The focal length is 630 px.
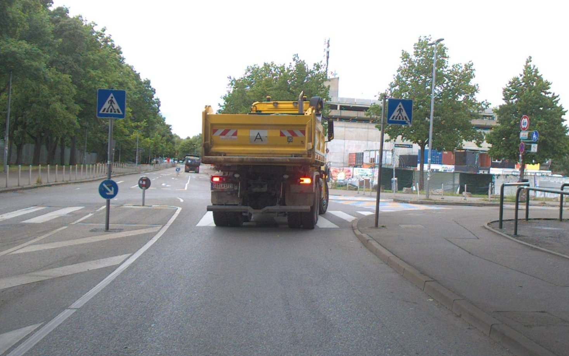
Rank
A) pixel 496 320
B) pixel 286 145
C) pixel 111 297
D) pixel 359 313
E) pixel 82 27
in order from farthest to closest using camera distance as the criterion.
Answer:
pixel 82 27, pixel 286 145, pixel 111 297, pixel 359 313, pixel 496 320

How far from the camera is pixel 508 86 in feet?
160

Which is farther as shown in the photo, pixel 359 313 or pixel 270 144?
pixel 270 144

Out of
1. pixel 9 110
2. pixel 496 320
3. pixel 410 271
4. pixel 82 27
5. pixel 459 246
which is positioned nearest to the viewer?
pixel 496 320

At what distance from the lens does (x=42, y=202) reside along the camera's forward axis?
72.0 ft

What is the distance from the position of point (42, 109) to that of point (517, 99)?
37.1m

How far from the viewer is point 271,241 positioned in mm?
12465

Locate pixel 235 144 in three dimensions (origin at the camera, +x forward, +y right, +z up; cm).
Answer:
(1399, -109, 71)

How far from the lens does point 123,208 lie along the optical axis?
20.4 meters

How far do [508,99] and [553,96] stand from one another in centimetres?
346

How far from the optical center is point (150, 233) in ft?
44.9

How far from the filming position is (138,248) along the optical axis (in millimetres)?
11098

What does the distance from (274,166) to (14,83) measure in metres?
38.3

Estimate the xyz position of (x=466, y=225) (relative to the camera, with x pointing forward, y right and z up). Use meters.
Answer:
(15.15, 4.45, -1.11)

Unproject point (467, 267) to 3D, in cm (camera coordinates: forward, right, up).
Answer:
(860, 253, -118)

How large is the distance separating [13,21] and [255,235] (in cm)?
1684

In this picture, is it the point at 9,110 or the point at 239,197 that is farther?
the point at 9,110

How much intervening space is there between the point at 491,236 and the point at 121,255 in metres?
7.34

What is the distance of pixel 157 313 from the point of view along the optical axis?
255 inches

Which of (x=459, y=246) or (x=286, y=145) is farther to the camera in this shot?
(x=286, y=145)

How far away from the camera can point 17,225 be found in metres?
14.5

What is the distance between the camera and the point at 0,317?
6.16 metres

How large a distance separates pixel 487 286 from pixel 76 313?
14.9 feet
